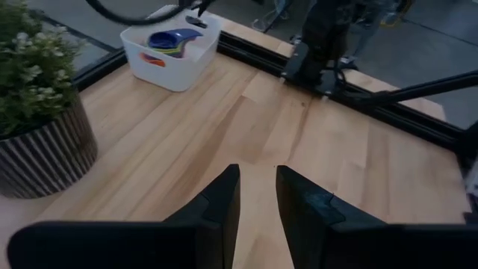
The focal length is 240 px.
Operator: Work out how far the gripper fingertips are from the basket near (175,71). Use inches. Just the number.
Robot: 15.1
